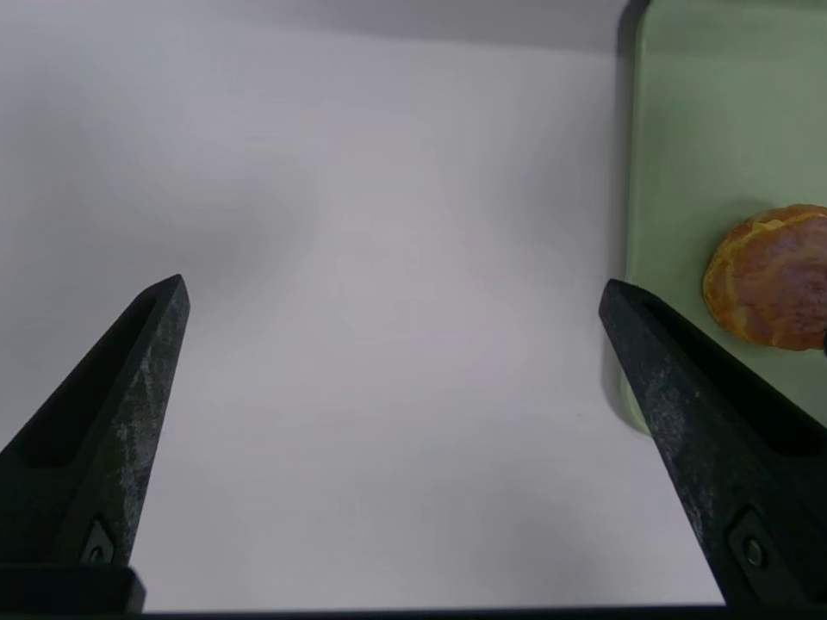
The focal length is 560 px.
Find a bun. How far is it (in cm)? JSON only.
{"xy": [792, 285], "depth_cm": 26.3}
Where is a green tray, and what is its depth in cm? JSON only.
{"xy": [770, 76], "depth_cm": 32.5}
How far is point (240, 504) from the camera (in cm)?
30.5
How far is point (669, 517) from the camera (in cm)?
30.6
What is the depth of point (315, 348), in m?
0.31
